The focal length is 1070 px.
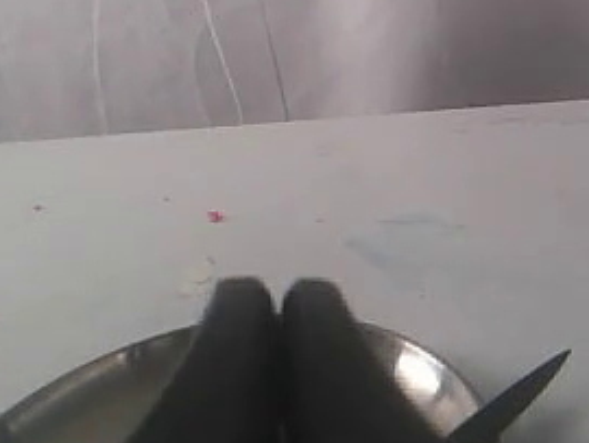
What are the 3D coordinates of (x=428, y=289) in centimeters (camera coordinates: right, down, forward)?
(7.3, 3.6, 60.3)

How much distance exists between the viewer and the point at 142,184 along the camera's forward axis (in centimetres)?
84.5

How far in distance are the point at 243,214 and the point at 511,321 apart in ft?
0.808

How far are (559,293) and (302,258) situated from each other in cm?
16.5

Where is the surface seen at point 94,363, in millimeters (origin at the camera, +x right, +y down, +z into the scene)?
(-105, 74, 579)

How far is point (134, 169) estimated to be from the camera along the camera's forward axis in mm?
880

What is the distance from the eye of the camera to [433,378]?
19.95 inches

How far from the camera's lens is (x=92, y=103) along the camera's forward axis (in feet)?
3.470

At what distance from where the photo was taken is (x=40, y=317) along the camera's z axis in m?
0.685

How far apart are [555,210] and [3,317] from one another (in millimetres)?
350

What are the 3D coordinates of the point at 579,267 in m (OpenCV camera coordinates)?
(0.151, 0.023, 0.588)

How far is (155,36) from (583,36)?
1.267 ft

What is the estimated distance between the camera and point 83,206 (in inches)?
32.96

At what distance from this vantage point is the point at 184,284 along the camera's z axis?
0.678 metres

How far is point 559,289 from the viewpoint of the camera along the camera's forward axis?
22.56 inches

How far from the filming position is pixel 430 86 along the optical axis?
90.0 cm
